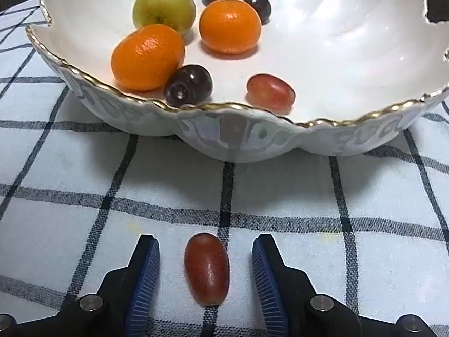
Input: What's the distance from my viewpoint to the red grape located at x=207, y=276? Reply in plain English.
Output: The camera sees the red grape located at x=207, y=276 at a depth of 0.116 m.
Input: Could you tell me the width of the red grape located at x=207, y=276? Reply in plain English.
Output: The red grape located at x=207, y=276 is roughly 0.018 m across.
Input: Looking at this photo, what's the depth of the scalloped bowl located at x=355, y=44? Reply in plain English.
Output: The camera is separated from the scalloped bowl located at x=355, y=44 by 0.230 m.
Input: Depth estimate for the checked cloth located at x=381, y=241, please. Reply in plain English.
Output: The distance between the lens and the checked cloth located at x=381, y=241 is 0.132 m.
